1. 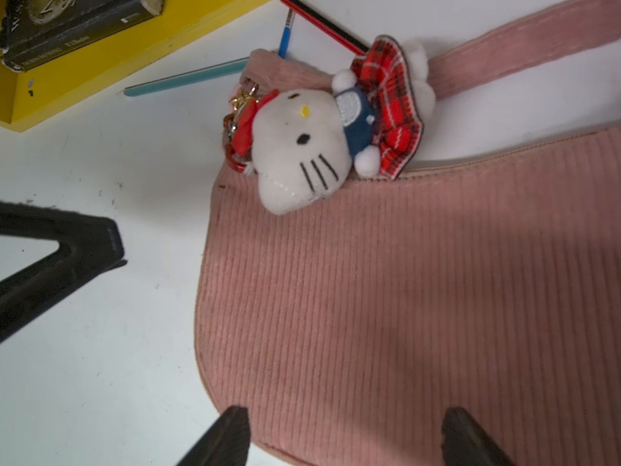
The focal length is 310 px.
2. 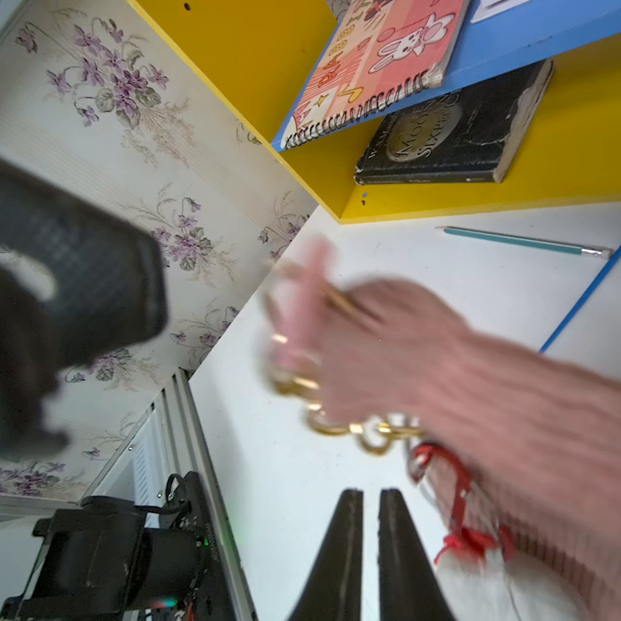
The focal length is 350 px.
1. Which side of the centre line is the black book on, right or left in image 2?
Right.
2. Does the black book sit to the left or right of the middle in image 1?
Left.
